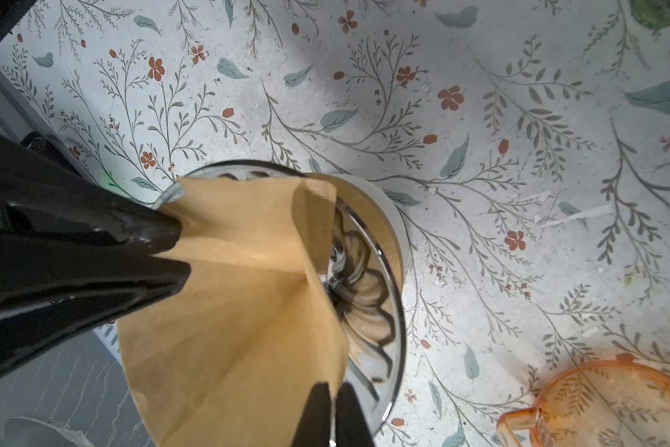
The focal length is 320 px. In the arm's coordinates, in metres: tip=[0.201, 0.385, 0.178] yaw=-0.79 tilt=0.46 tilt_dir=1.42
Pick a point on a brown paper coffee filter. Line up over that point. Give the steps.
Brown paper coffee filter: pixel (227, 352)
Going straight down, the gripper lands at: (390, 263)
Gap right in the image ≈ -0.055 m
Gap up in the image ≈ -0.009 m
Image right, in the arm's axes = (cos(yaw), sin(yaw)) = (cos(-0.79), sin(-0.79)) = (0.704, -0.710)
Image up, in the arm's axes = (-sin(yaw), cos(yaw)) = (0.710, 0.704)
Move = gap right × image right + gap up × image up = -0.055 × (0.704, -0.710) + (-0.009) × (0.710, 0.704) = (-0.045, 0.033) m
Target = tip + move = (0.201, 0.385) + (-0.045, 0.033) = (0.156, 0.418) m
Distance to move = √((-0.045)² + 0.033²) = 0.056 m
Lined up before the move (within 0.02 m)? 0.056 ≥ 0.02, so no
